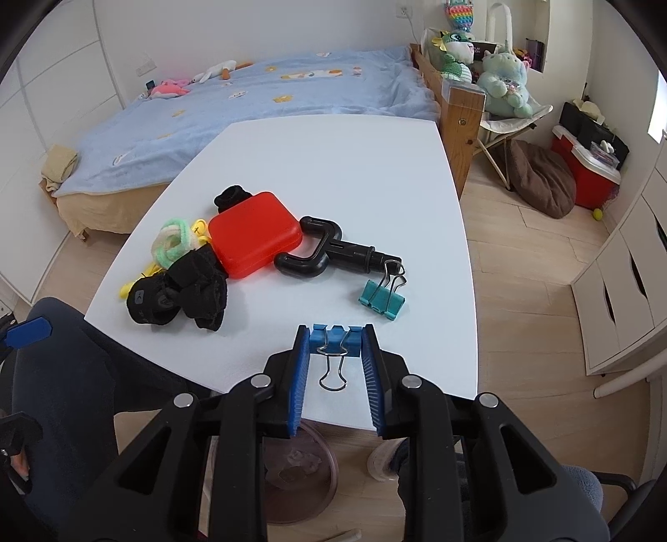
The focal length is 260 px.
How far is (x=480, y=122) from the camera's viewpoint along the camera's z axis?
305 millimetres

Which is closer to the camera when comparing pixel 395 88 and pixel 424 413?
pixel 424 413

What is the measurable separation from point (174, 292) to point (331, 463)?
1.093ft

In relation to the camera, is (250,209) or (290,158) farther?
(290,158)

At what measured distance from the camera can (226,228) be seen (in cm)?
18.1

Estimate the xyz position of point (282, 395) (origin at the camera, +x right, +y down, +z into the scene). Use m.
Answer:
(-0.017, 0.040, 0.074)

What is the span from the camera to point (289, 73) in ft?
3.00

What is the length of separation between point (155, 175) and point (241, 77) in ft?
3.01

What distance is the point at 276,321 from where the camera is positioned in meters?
0.16

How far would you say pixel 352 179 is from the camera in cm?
23.6

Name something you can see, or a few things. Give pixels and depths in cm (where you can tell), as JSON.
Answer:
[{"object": "green-white ring", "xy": [171, 242]}, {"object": "brown cushion", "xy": [542, 184], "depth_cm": 82.8}, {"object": "red case", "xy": [254, 240], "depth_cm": 17.3}, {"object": "red cooler", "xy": [584, 167]}, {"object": "blue binder clip", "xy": [334, 340], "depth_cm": 12.0}, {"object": "white table", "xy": [334, 167], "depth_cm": 25.0}]

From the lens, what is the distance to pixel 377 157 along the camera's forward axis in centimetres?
25.8

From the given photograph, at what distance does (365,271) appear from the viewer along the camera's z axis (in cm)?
16.5

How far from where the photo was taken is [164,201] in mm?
256

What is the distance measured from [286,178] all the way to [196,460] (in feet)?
0.81

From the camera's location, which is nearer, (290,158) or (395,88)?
(290,158)

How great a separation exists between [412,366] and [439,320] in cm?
3.5

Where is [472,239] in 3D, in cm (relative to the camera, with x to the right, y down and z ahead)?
(48.4, -10.9, 80.0)
